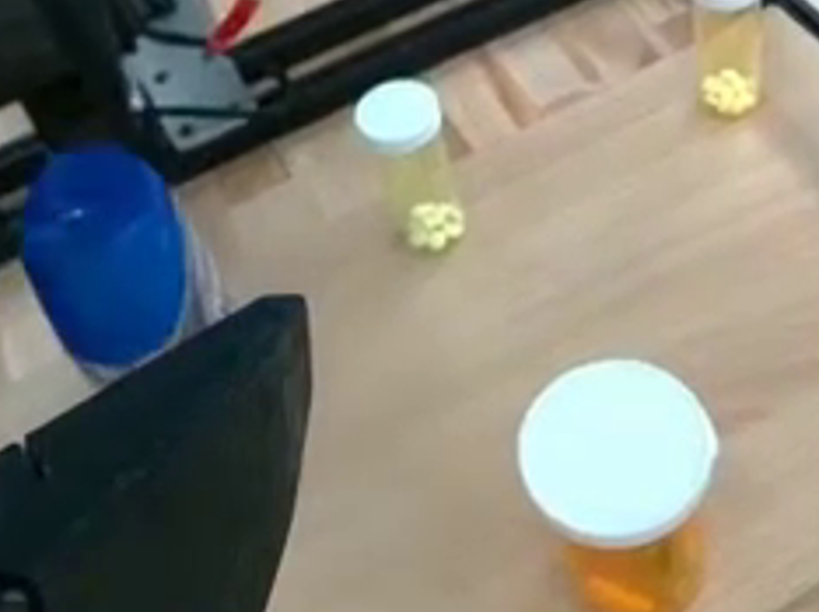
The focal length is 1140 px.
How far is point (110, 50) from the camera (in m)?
0.263
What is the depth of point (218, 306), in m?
0.346
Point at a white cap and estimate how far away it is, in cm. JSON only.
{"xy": [614, 431], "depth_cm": 26.4}
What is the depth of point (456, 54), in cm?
67.7
